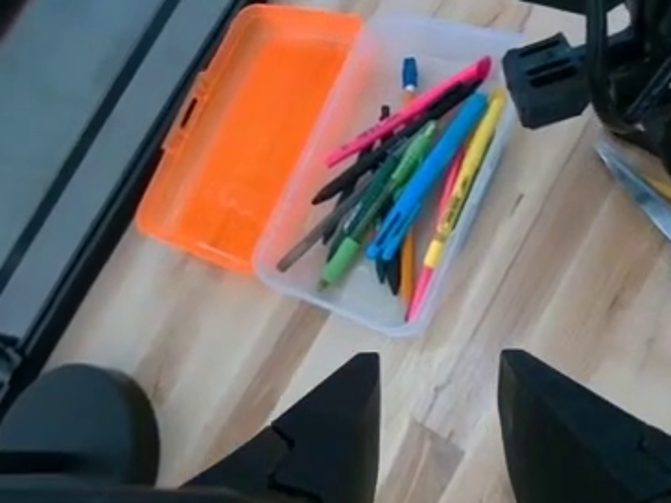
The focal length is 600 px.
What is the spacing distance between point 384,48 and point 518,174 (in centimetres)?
14.8

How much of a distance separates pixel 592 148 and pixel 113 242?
0.402 m

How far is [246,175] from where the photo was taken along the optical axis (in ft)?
1.631

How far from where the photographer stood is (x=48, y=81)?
227.5 cm

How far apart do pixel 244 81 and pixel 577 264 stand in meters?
0.325

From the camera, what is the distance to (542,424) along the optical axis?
3.08 inches

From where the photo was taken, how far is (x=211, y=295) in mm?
479

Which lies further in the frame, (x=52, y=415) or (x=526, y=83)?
(x=52, y=415)

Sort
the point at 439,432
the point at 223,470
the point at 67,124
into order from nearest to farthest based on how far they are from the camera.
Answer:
the point at 223,470 < the point at 439,432 < the point at 67,124

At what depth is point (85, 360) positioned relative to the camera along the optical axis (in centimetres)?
51.8

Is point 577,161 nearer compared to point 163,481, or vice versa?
point 577,161

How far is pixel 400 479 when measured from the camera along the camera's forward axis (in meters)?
0.363

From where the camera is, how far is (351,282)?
421mm

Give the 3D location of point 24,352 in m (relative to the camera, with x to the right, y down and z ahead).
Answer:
(-0.264, 0.087, 0.529)

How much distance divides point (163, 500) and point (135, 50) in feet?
7.499

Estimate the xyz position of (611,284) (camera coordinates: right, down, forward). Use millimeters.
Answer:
(165, 20, 342)

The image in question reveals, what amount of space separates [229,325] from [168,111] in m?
0.205

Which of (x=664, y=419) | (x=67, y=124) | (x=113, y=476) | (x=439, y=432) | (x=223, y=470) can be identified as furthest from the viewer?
(x=67, y=124)

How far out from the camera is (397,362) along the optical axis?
0.389 metres

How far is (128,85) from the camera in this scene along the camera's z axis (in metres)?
2.069

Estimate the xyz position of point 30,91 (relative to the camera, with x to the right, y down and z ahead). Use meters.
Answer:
(-1.111, -0.584, 2.305)

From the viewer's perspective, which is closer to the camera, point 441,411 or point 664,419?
point 664,419

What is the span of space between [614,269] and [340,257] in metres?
0.179
